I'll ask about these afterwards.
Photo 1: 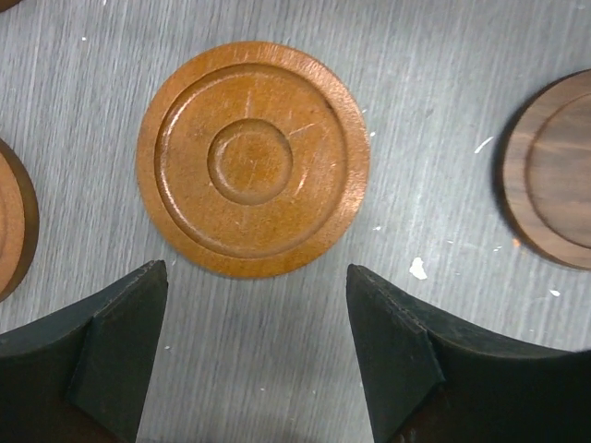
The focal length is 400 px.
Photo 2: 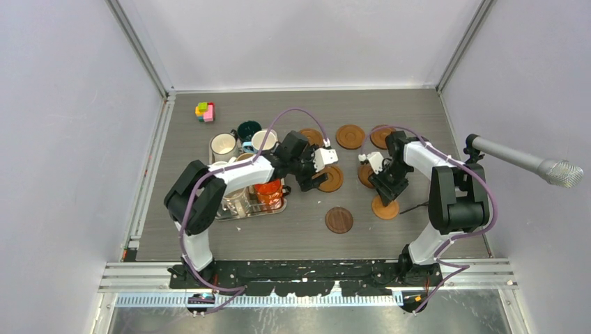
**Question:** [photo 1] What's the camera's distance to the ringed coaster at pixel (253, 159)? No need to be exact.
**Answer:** The distance from the camera to the ringed coaster at pixel (253, 159) comes out to 7 inches.

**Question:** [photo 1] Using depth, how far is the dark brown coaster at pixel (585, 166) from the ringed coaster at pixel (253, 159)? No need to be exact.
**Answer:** Measured point to point, the dark brown coaster at pixel (585, 166) and the ringed coaster at pixel (253, 159) are 6 inches apart.

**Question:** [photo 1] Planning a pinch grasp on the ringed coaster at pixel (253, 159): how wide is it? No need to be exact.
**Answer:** The ringed coaster at pixel (253, 159) is roughly 4 inches across.

